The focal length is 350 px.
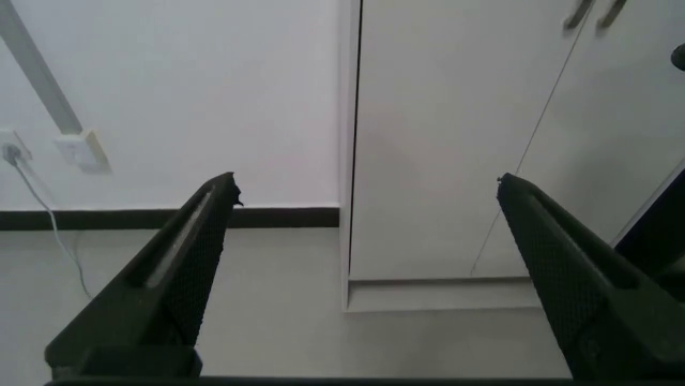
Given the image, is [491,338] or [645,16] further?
[491,338]

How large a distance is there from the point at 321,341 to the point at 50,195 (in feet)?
2.611

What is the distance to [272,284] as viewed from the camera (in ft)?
2.926

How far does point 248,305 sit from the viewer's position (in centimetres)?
85.2

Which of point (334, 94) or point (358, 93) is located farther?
point (334, 94)

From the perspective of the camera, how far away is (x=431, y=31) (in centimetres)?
40.2

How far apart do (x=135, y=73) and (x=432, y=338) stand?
2.877 feet

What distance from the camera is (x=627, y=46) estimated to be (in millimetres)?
425

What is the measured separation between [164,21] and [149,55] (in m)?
0.078

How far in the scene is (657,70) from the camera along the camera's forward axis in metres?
0.445

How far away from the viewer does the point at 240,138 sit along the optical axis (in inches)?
32.39

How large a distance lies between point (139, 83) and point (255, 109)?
0.788ft

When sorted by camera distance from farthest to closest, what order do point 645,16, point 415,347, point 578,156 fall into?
point 415,347 > point 578,156 > point 645,16

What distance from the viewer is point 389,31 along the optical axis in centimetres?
39.9

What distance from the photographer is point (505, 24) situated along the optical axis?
40.1 cm

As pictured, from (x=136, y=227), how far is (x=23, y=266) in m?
0.279

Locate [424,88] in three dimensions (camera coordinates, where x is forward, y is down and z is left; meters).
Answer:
(0.450, -0.142, -0.112)

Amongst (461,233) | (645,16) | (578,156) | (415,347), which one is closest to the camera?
(645,16)

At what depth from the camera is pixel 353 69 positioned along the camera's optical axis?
42.4cm

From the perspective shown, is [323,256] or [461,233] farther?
[323,256]

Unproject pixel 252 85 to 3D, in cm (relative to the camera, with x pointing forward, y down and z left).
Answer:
(73.8, -23.9, 18.3)

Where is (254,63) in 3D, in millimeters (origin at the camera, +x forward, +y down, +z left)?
(708, -273, 172)

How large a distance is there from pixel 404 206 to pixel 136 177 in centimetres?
69.0
